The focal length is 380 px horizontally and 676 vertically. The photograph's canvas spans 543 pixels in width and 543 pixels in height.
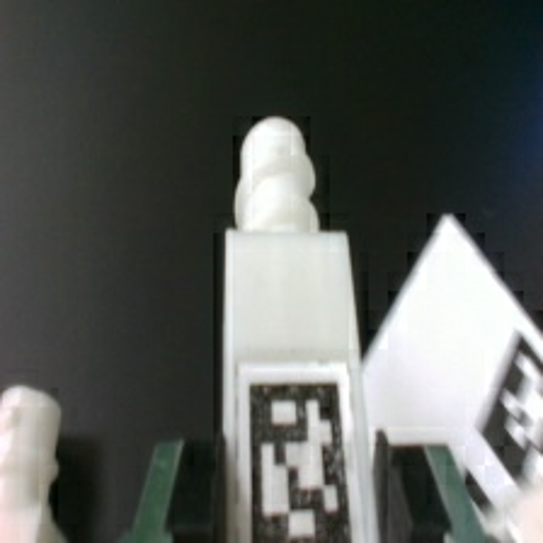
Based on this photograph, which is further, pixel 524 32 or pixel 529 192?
pixel 524 32

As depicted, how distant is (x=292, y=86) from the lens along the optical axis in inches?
9.90

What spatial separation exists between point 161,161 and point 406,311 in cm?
14.3

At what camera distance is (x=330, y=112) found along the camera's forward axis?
0.248m

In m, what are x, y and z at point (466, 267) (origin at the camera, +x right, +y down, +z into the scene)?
(0.112, 0.000, 0.224)

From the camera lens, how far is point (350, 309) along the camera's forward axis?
0.304 ft

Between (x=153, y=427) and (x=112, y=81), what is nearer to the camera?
(x=153, y=427)

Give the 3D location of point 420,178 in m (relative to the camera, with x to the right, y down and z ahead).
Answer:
(0.092, -0.032, 0.243)

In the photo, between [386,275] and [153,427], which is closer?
[153,427]

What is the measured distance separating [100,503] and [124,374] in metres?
0.032

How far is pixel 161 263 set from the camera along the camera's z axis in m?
0.194

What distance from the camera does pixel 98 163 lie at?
0.207m

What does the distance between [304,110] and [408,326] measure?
0.100 metres

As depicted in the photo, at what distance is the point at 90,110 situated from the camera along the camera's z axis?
21.8 cm

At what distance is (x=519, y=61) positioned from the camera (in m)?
0.302

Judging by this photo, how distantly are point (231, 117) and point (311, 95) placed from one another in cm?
5.5

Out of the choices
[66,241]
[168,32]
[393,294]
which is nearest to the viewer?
[66,241]

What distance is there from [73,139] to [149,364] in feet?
0.292

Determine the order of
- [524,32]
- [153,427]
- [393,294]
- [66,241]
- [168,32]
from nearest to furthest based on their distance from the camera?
1. [153,427]
2. [66,241]
3. [393,294]
4. [168,32]
5. [524,32]

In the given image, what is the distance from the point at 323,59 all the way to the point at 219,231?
112mm

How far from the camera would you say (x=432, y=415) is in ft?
0.622

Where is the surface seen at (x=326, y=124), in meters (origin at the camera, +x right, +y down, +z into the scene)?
(0.032, -0.051, 0.244)

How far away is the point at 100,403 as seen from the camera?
0.168 m
